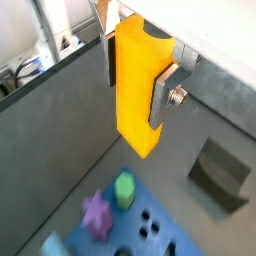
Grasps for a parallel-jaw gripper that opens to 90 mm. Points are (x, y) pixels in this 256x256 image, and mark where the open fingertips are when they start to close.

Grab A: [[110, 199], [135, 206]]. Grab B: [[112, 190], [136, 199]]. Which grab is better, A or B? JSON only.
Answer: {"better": "B", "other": "blocked"}

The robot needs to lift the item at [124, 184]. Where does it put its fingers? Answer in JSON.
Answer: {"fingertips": [[111, 193], [138, 192]]}

